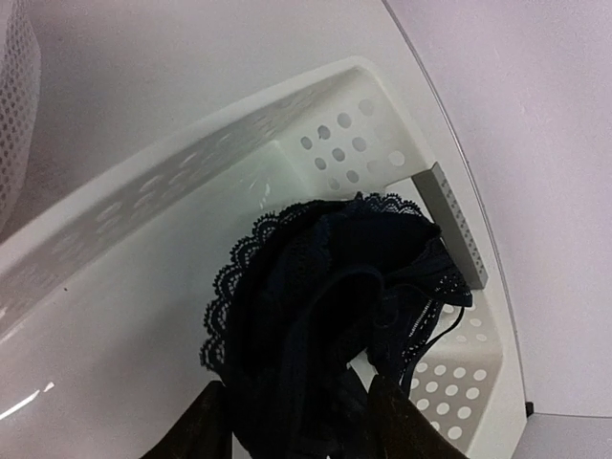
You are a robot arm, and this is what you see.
Suppose you drive the end effector forward by 180 mm. Would you still come up short of the white basket at [328, 133]? Reply YES or NO.

NO

Does reaching the white basket at [328, 133] mean moving the hand left or right?

My answer: right.

For the hand to aim right at the white basket at [328, 133], up or down according to its camera?

Up in the wrist-cam view.

